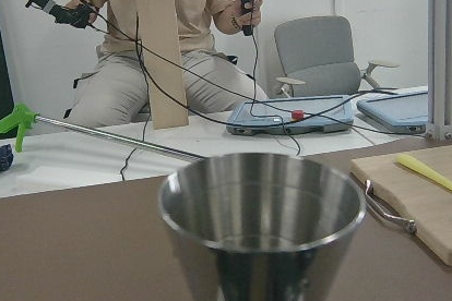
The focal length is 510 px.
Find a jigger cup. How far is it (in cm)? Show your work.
Position in the image: (245, 263)
Edges: (177, 257), (343, 257)
Size in pixels = 343 - 177 = 166 px
True size: about 6.7 cm
Distance = focal length * true size / size in pixels = 510 * 6.7 / 166 = 20.6 cm
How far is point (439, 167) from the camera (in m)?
0.612
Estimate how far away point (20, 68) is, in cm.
246.5
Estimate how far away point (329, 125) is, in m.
1.150
